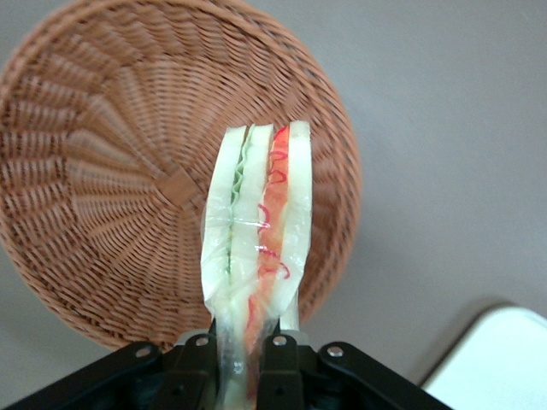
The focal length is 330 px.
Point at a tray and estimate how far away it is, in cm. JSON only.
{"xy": [499, 362], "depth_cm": 32.1}
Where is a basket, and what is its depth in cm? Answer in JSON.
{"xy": [110, 171], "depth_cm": 29.4}
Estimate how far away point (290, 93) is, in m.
0.25
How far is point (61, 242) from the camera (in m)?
0.29
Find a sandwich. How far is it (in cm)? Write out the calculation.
Pixel: (256, 231)
Edge pixels: (200, 262), (304, 267)
Span in the image = √((304 - 200)² + (267 - 262)²) = 104 px
True span ≈ 4.3 cm
Depth = focal length × true span / span in the image = 330 × 4.3 / 104 = 13.6 cm
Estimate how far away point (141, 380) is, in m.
0.10
